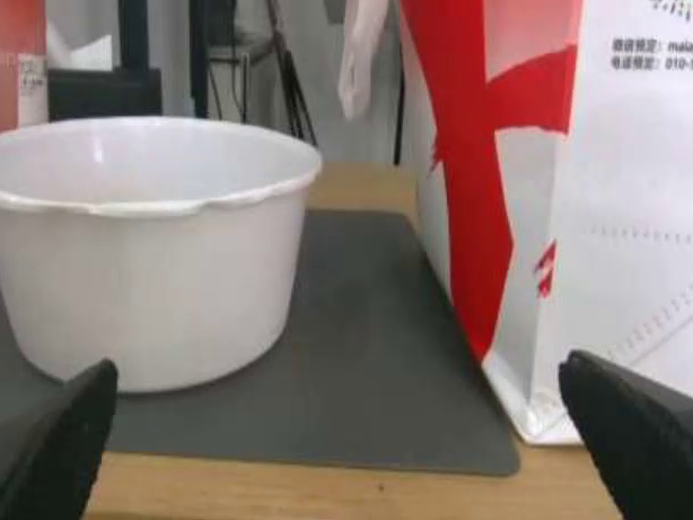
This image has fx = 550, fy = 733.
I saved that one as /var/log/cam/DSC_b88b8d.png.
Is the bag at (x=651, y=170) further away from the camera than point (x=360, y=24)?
No
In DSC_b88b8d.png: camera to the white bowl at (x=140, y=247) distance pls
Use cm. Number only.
27.6
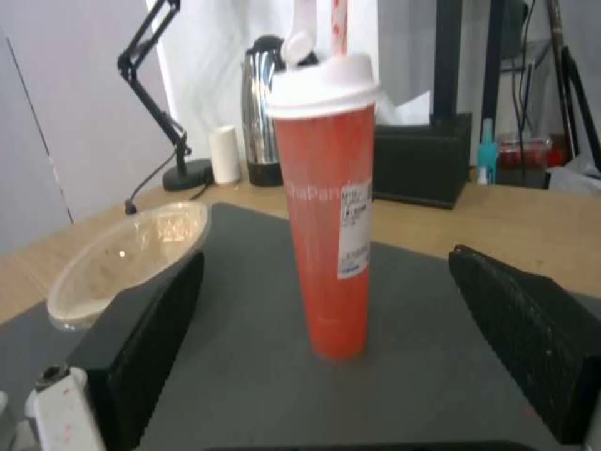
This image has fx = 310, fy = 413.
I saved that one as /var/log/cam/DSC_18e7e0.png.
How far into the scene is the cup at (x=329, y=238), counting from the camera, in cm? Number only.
23.6
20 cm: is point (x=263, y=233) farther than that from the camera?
Yes
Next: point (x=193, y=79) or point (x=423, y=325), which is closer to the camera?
point (x=423, y=325)
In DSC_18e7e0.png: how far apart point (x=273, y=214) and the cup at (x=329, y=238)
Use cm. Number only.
35.3
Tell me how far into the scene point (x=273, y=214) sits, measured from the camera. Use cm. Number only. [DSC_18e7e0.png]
58.0
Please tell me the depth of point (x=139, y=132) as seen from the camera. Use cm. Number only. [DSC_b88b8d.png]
46.8
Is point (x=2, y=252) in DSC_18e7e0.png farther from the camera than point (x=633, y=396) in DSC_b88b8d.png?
Yes
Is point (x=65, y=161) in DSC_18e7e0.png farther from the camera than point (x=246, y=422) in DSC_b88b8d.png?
Yes
